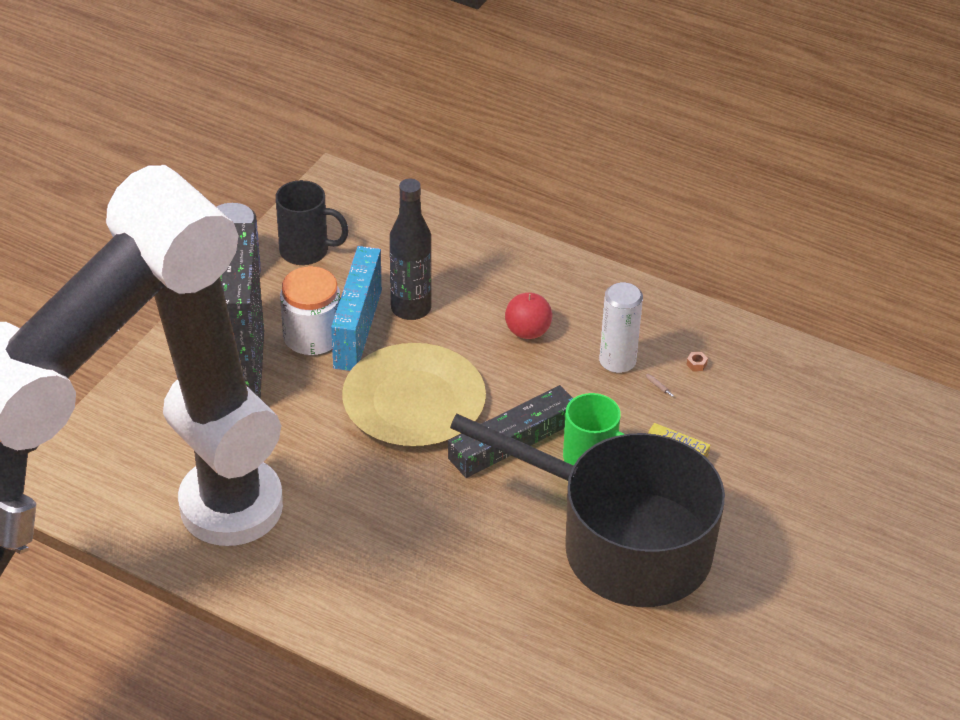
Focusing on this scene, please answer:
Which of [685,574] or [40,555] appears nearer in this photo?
[685,574]

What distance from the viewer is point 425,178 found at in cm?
406.0

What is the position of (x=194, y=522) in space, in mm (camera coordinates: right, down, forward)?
(-371, 211, 2532)

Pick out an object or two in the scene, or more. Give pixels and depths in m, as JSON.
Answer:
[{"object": "plate", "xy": [412, 393], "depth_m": 2.743}, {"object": "box", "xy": [356, 308], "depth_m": 2.749}]

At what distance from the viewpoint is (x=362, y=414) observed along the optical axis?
270.2 centimetres

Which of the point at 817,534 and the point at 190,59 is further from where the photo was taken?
the point at 190,59

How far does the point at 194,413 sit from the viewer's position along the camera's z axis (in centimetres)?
241.2

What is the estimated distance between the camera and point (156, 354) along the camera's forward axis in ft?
9.170

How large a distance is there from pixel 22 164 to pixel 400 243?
157.8 centimetres

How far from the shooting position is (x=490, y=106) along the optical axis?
4.238 meters

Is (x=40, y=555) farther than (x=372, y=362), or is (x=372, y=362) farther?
(x=40, y=555)

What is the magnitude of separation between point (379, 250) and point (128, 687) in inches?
33.87

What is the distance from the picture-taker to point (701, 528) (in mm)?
2577

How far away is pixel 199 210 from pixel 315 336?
2.054 ft

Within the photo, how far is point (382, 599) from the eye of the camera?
248.9cm

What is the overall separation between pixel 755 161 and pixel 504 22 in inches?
28.34

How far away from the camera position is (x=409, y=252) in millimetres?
2761

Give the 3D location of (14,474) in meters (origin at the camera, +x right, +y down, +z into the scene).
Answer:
(-0.543, 0.134, 2.271)
